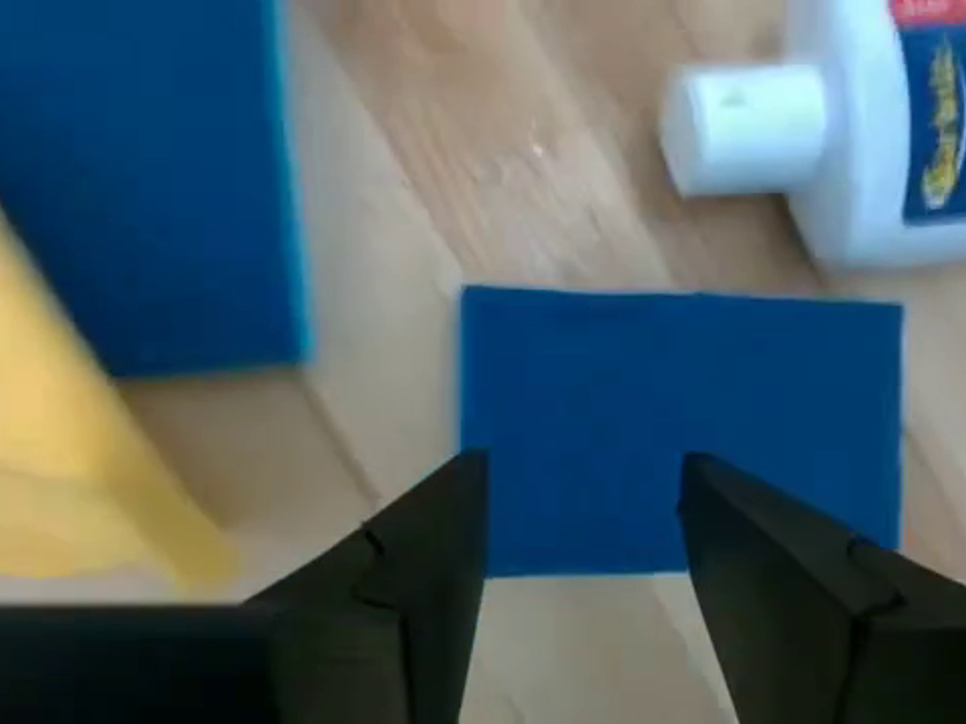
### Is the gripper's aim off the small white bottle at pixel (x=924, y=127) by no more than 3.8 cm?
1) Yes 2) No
2

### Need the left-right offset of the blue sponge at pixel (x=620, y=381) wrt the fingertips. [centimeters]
Right: 1.1 cm

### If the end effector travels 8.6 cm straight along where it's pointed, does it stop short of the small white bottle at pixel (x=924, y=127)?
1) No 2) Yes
1

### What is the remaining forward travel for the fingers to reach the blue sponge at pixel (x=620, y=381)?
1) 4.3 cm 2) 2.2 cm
1

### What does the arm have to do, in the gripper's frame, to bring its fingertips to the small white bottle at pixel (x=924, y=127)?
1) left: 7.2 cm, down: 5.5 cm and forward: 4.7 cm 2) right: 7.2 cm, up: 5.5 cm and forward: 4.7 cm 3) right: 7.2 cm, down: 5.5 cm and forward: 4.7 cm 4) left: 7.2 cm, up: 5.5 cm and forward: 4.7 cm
2

